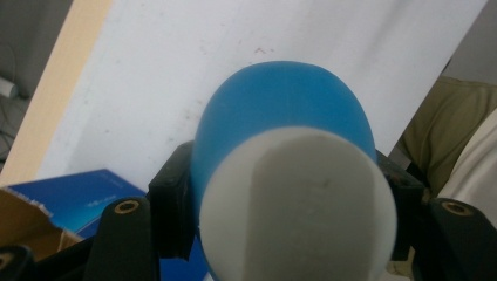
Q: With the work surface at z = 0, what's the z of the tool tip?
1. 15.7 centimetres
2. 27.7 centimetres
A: 2
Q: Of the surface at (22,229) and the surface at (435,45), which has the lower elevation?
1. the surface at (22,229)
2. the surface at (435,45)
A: 2
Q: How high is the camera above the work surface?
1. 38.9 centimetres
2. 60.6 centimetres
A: 1
